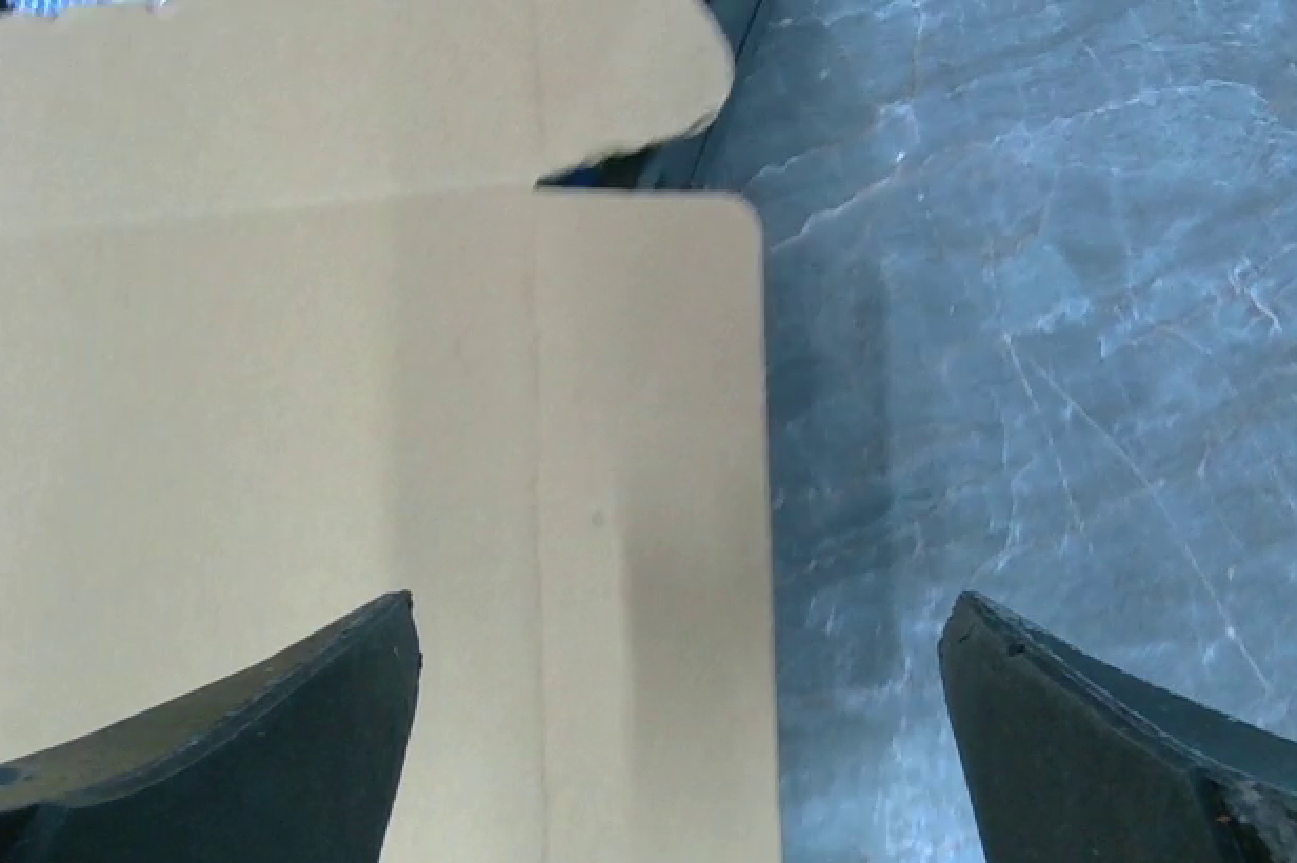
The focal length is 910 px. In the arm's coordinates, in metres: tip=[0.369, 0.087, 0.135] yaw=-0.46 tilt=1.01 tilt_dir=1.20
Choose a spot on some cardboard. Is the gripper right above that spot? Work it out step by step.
Cardboard: at (243, 373)
Where the gripper would land: (718, 612)
Error right in the image ≈ -0.123 m
Error up in the image ≈ 0.062 m
Image right, in the arm's axes = (cos(yaw), sin(yaw)) = (cos(-0.46), sin(-0.46)) = (0.896, -0.444)
Image up, in the arm's axes = (-sin(yaw), cos(yaw)) = (0.444, 0.896)
Move = error right × image right + error up × image up = -0.123 × (0.896, -0.444) + 0.062 × (0.444, 0.896) = (-0.083, 0.110) m
New position = tip + move = (0.369, 0.087) + (-0.083, 0.110) = (0.286, 0.197) m
Distance to move = √((-0.083)² + 0.110²) = 0.138 m
Lined up (within 0.02 m)? 0.138 ≥ 0.02, so no
